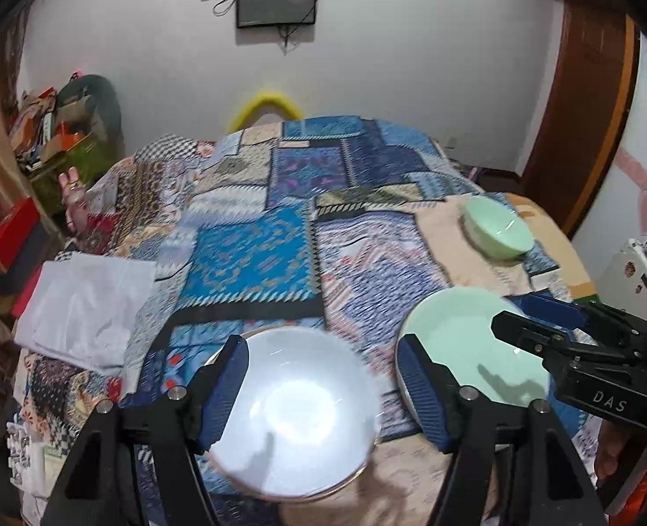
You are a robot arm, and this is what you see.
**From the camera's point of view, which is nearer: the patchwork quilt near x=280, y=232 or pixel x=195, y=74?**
The patchwork quilt near x=280, y=232

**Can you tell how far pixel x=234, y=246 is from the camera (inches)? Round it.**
15 in

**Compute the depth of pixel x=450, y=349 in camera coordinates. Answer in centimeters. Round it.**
26 cm

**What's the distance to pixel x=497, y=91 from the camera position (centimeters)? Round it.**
137 cm

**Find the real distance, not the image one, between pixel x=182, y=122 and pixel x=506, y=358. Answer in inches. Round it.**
68 in

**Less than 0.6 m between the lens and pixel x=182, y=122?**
No

